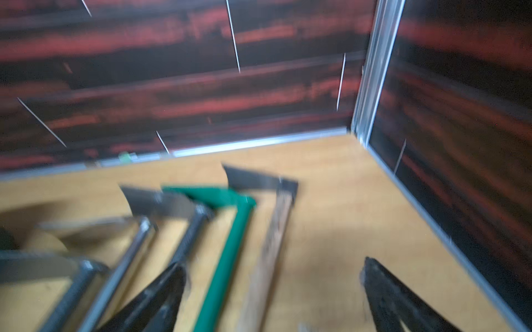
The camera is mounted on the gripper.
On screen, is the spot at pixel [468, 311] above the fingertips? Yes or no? No.
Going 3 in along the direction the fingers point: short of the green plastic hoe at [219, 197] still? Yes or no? Yes
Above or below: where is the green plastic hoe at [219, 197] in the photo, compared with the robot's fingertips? The green plastic hoe at [219, 197] appears above the robot's fingertips in the photo.
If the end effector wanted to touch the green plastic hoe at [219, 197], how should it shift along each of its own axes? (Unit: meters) Move 0.082 m to the left, 0.088 m down and 0.180 m forward.
